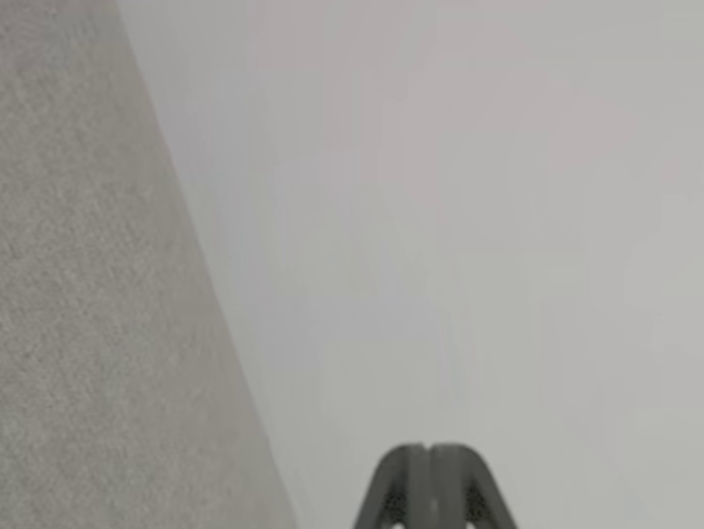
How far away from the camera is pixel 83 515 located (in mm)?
257

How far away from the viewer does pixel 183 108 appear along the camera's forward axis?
596 mm

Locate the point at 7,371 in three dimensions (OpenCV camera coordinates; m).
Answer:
(-0.093, 0.029, 0.242)

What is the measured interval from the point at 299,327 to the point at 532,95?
25.2 centimetres

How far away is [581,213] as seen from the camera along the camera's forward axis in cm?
57.1

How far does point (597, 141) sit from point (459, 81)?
3.82 inches

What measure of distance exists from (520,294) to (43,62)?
1.269ft

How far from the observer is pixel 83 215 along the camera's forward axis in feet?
0.975

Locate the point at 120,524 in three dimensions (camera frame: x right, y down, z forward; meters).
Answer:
(-0.073, 0.083, 0.275)

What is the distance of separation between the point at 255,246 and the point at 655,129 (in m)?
0.291

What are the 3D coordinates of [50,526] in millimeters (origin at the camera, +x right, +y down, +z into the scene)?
(-84, 73, 242)

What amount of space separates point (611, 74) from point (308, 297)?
0.271 meters

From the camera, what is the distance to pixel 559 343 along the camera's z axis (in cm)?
61.5

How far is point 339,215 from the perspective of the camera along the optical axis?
613 mm

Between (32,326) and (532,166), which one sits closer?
(32,326)

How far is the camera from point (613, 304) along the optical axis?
59.3 cm

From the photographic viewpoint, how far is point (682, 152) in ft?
1.768

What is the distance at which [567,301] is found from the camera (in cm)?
59.9

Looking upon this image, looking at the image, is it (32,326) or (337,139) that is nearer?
(32,326)

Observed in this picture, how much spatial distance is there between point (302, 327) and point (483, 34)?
261mm
